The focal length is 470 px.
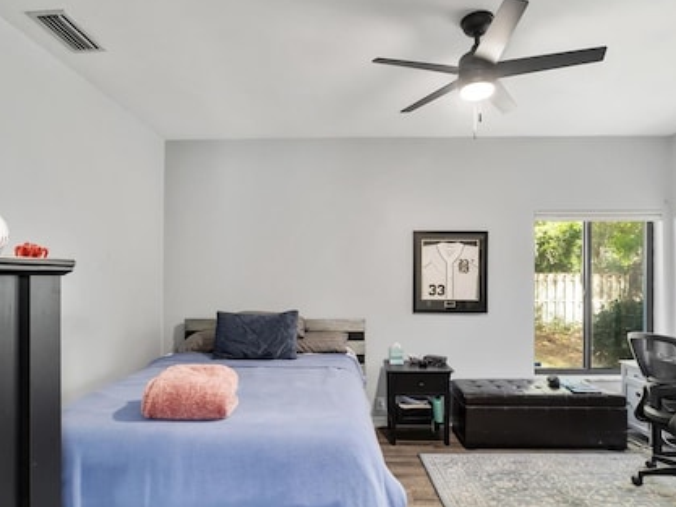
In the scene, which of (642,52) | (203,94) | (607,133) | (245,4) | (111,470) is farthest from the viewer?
(607,133)

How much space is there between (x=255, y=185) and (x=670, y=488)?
12.4ft

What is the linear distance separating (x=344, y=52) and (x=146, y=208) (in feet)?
7.22

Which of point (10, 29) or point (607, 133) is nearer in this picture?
point (10, 29)

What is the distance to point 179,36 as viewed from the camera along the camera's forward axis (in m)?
2.48

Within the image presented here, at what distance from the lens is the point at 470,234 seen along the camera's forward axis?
4.27 metres

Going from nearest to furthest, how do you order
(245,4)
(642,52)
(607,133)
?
(245,4) < (642,52) < (607,133)

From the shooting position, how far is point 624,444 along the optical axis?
11.5 feet

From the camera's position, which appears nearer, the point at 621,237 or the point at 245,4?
the point at 245,4

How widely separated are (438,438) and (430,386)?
1.51 feet

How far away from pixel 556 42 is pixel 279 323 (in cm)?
261

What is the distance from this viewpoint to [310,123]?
3884 millimetres

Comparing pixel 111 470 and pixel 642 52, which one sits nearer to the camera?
pixel 111 470

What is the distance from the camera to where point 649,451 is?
3496 mm

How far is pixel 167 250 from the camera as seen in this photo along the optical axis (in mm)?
4265

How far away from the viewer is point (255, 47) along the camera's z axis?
2.60 meters

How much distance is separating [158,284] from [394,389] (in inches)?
88.7

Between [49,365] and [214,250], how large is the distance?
10.9 ft

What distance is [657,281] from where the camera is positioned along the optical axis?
430 centimetres

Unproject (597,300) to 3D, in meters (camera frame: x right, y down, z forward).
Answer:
(2.46, 0.45, 4.42)

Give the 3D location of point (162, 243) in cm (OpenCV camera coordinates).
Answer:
(-160, -8, 425)

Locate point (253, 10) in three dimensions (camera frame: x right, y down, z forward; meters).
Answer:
(-0.40, -1.14, 2.24)

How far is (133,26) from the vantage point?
239cm
